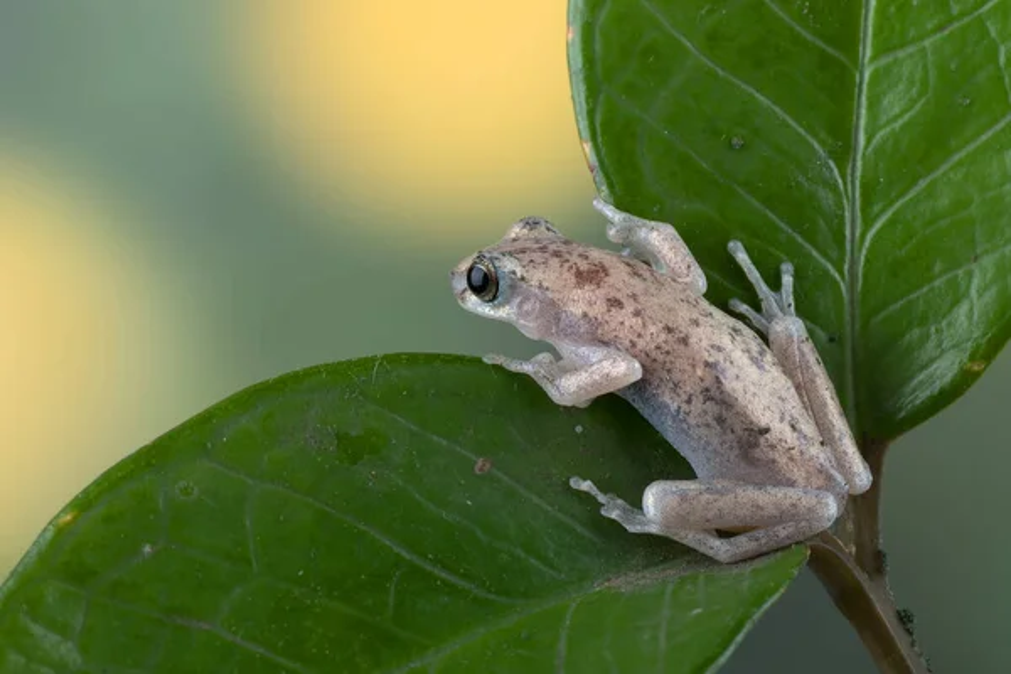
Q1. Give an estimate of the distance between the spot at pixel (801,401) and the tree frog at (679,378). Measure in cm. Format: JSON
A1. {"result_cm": 0.9}

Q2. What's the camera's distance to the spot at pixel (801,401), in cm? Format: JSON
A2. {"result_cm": 11.4}

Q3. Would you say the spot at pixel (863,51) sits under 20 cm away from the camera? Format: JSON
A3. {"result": true}

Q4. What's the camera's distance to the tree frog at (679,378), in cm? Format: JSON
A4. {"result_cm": 11.6}

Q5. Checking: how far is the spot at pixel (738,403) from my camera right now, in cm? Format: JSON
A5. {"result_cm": 11.5}

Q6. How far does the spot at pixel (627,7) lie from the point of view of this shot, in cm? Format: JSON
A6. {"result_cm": 10.5}

